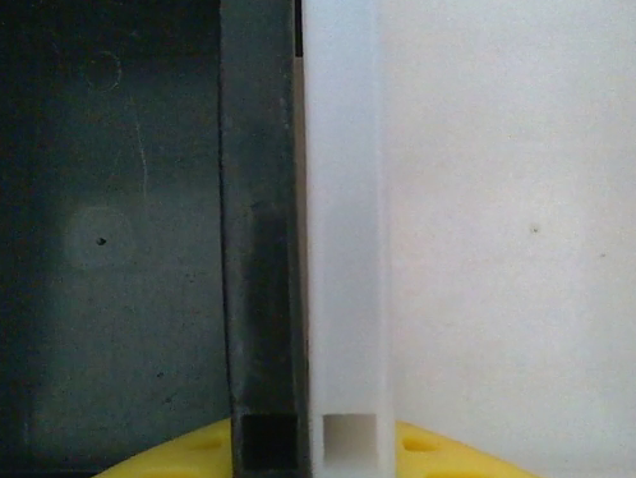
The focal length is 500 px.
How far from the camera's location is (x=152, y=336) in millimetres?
135

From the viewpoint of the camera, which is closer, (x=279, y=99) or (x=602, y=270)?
(x=279, y=99)

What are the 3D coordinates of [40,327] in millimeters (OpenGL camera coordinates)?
(-77, -25, -136)

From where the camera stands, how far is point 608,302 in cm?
13.1

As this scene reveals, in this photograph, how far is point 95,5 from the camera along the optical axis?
0.479 feet

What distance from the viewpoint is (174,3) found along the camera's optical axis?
14.6cm

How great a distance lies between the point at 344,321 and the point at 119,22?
5.04 inches

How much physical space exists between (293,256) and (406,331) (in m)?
0.079

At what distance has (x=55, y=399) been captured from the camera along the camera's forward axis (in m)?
0.134

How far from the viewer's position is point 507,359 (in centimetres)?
13.0

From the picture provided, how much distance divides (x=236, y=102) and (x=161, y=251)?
85mm

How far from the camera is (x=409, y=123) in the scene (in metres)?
0.137

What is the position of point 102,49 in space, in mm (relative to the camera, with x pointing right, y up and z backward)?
(-62, 55, -145)

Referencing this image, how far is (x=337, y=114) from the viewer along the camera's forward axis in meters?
0.063

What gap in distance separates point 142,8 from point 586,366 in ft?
0.516

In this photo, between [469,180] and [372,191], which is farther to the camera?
[469,180]

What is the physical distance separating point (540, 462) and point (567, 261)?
2.05 inches

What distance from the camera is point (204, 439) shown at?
0.244 feet

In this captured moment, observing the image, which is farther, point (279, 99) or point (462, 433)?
point (462, 433)

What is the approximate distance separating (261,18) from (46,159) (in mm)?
105

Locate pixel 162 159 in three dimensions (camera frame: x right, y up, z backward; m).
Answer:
(-0.044, 0.022, -0.141)
